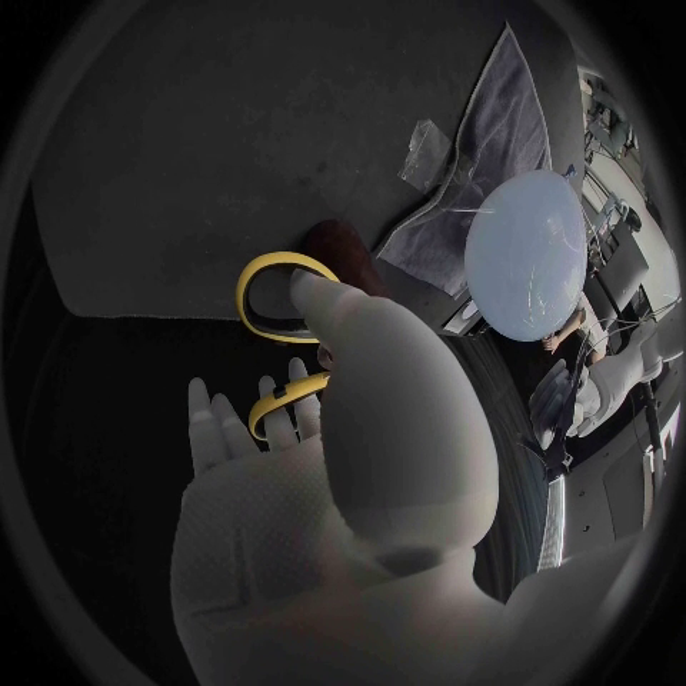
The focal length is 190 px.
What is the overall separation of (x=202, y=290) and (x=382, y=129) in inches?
9.86

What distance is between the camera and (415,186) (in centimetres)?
19.3

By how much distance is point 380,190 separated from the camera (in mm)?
190

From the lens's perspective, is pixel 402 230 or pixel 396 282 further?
pixel 396 282

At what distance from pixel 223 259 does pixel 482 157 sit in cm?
34.3

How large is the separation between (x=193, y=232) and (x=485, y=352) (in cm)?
251.8

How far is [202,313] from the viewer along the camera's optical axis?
0.742 feet

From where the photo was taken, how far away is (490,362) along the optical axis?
71.08 inches

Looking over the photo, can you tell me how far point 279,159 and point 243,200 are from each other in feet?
0.154

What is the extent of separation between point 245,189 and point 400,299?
0.990 ft

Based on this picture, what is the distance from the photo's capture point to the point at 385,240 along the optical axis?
0.761 feet

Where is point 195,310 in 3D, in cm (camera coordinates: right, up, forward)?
(-19.6, 3.3, 21.8)

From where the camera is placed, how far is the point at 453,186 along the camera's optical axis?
18.3 centimetres

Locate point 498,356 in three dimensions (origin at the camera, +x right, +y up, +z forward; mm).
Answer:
(2074, -162, 1996)

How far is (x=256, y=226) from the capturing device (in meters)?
0.178

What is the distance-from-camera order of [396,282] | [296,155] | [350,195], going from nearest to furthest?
[296,155], [350,195], [396,282]

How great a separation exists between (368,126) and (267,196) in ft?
0.363

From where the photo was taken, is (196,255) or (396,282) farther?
(396,282)

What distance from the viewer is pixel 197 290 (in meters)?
0.200

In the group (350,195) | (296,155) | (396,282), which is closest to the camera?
(296,155)

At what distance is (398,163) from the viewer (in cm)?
17.0

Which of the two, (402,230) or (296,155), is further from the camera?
(402,230)

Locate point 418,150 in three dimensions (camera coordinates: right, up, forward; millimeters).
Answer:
(87, 167, 161)
